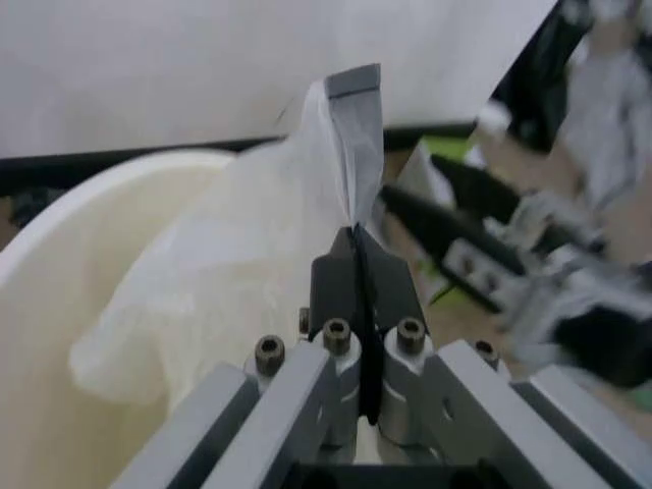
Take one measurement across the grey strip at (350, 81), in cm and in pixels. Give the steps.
True size ≈ 2.8 cm
Edge pixels: (325, 87), (380, 76)
Apparent size = √((380 - 325)² + (87 - 76)²) = 56 px
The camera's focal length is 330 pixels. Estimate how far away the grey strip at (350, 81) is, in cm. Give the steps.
Distance from the camera = focal length × true size / apparent size = 330 × 2.8 / 56 = 16.5 cm
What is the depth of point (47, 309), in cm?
21.2
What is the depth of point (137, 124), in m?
0.452
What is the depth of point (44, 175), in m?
0.447
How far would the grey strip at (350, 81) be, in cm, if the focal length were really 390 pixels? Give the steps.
Distance from the camera = focal length × true size / apparent size = 390 × 2.8 / 56 = 19.5 cm
